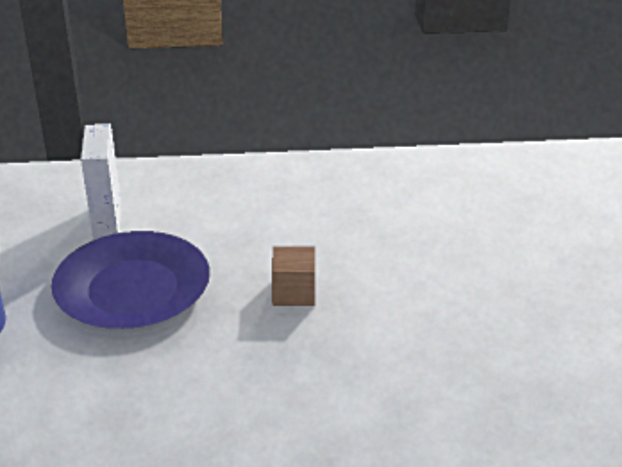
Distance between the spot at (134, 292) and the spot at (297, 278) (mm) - 174 millimetres
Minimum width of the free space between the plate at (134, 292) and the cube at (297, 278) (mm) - 65 millimetres
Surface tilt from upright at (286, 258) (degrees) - 90 deg
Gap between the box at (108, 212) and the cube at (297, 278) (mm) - 188 millimetres
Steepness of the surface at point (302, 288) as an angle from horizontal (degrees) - 90 deg
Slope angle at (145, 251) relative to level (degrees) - 22 deg
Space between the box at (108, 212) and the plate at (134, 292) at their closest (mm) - 8 millimetres
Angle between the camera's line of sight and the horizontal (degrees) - 36 deg
